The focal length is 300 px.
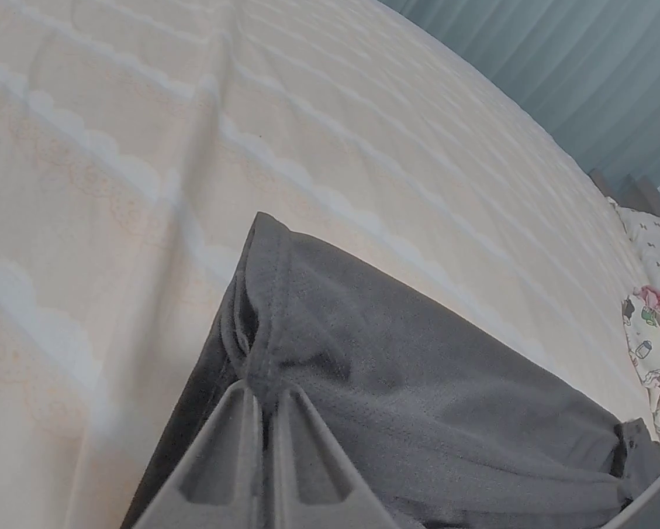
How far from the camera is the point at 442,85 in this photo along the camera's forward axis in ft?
1.59

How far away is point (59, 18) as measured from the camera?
136 millimetres

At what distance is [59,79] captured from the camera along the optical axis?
0.12 m

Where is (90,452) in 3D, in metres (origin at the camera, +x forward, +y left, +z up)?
(0.069, 0.071, -0.063)

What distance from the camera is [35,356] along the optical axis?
6.9cm

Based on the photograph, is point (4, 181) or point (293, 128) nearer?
point (4, 181)

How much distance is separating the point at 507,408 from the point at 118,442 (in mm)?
199

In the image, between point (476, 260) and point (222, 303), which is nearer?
point (222, 303)

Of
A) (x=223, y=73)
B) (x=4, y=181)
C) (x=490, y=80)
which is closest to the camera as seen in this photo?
(x=4, y=181)

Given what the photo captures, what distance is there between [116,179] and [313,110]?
0.16m

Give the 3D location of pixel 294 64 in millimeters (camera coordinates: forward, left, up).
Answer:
(252, 27, 191)

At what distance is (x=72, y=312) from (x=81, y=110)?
0.12 meters

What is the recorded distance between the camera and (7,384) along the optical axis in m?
0.06

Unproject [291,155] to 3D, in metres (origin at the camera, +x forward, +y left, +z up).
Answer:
(0.182, 0.023, 0.069)

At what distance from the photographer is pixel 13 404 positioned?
0.194ft

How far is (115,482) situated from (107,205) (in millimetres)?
108

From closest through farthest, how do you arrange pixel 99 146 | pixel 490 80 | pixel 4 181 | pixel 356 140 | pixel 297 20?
1. pixel 4 181
2. pixel 99 146
3. pixel 356 140
4. pixel 297 20
5. pixel 490 80

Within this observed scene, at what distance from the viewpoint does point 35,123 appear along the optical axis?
0.10 metres

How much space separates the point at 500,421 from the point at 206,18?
0.41 m

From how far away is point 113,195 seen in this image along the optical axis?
11.0 cm

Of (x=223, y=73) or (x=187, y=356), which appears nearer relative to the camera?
(x=187, y=356)

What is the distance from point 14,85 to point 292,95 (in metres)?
0.20

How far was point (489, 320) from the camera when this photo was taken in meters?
0.21
